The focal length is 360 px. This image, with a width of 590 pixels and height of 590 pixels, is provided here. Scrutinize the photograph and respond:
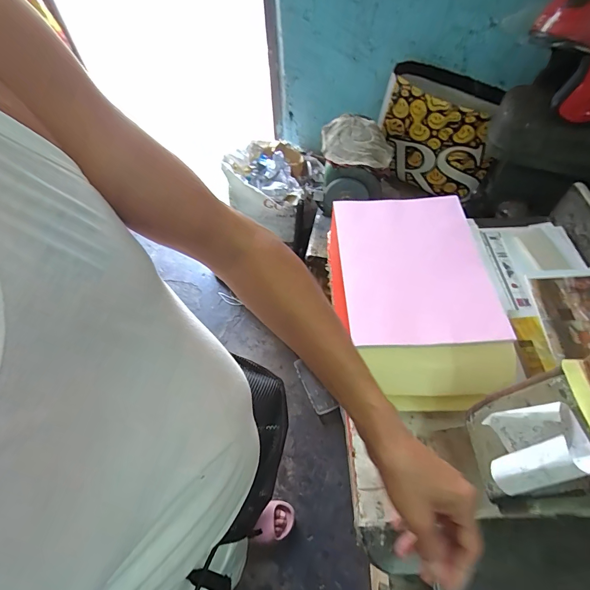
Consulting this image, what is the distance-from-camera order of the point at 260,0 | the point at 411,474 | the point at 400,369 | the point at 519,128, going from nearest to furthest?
the point at 411,474, the point at 400,369, the point at 519,128, the point at 260,0

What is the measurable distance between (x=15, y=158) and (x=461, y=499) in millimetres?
390

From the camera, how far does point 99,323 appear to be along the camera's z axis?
0.203m

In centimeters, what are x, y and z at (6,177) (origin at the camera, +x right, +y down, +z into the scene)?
(-13.5, -5.5, 16.6)

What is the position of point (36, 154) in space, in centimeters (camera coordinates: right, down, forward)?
(-13.1, -7.2, 18.1)

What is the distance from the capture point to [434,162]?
1.040 m

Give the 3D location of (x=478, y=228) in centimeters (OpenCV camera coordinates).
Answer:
(39.2, -14.2, 76.1)

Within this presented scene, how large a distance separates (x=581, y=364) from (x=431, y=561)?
0.210 m

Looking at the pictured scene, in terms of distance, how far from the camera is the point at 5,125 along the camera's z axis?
0.170 m

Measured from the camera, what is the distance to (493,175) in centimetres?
86.4

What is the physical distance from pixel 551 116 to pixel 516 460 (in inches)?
28.80

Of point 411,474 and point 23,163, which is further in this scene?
point 411,474

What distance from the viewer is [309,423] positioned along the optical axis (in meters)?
1.402

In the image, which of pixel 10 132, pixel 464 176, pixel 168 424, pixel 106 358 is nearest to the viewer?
pixel 10 132

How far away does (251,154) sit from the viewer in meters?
1.398

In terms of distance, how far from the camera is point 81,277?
19.1 cm

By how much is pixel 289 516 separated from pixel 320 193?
106.1 cm

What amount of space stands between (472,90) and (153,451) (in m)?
1.186

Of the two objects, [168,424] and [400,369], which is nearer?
[168,424]

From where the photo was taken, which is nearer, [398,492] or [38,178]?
[38,178]

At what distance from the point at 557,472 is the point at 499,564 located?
27.9 centimetres

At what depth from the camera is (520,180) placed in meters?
0.837

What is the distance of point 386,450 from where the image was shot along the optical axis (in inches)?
12.24
